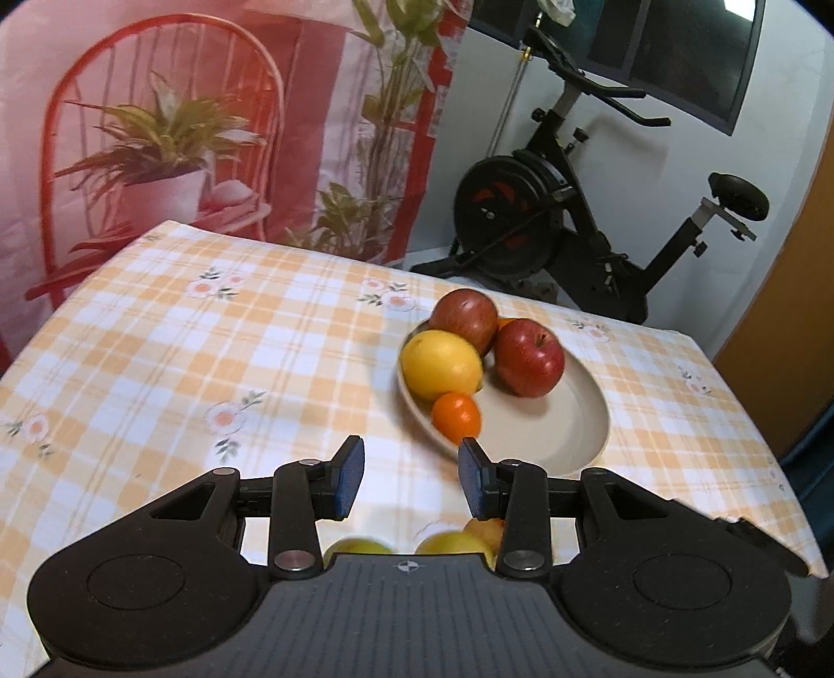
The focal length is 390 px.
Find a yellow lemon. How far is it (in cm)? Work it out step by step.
Location: (438, 363)
Endpoints: (402, 370), (479, 357)
Size in the image = √((479 − 402)² + (370 − 357)²) = 78 px
Actual size ≈ 6.0 cm
Distance from the camera = focal length × actual size ÷ size in the image = 390 × 6.0 ÷ 78 = 30.0 cm
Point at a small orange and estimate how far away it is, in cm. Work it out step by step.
Location: (456, 415)
Endpoints: (436, 427), (477, 407)
Size in the image = √((477 − 436)² + (427 − 407)²) = 46 px
Actual size ≈ 3.2 cm
Distance from the camera = focal length × actual size ÷ size in the image = 390 × 3.2 ÷ 46 = 27.1 cm
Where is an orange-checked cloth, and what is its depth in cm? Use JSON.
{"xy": [204, 351], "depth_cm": 30.1}
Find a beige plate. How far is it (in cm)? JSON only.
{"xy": [560, 432], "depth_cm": 31.6}
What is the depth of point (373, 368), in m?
0.335
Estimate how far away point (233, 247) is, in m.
0.445
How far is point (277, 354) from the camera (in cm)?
32.0
